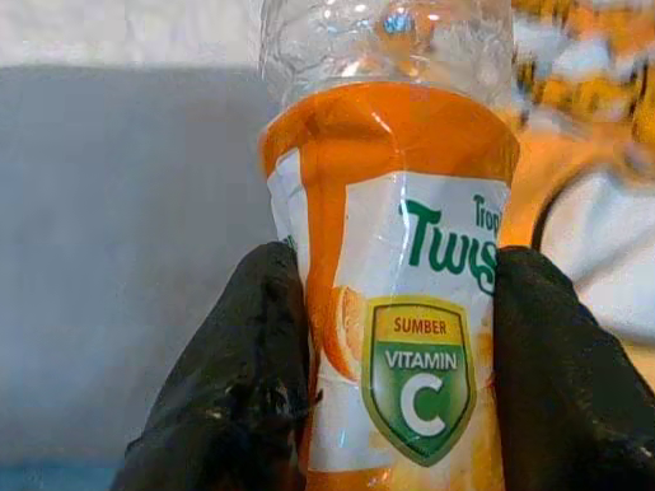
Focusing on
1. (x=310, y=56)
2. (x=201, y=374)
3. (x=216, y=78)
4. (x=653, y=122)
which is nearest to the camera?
(x=201, y=374)

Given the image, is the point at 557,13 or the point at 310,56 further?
the point at 557,13

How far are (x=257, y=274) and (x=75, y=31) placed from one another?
655mm

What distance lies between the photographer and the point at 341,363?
0.07 meters

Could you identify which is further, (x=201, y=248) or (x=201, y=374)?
(x=201, y=248)

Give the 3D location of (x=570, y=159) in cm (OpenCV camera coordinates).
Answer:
(14.1, -5.0, 29.0)

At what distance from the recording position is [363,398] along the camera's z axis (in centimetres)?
7.1

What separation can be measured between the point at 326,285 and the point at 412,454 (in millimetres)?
26

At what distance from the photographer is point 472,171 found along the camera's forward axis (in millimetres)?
81

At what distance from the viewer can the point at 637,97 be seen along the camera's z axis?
0.44 meters

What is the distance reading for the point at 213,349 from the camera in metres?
0.07

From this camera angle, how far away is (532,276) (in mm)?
80

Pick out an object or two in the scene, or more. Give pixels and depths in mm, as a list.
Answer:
- orange-drink bottle (389,235): 76 mm

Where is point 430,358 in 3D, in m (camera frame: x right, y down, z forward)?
(0.015, 0.016, 0.073)

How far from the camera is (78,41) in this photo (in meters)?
0.59

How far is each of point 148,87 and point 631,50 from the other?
47.8 centimetres

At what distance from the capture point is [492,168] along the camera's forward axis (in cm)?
8.4

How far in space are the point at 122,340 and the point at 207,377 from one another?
0.12 meters
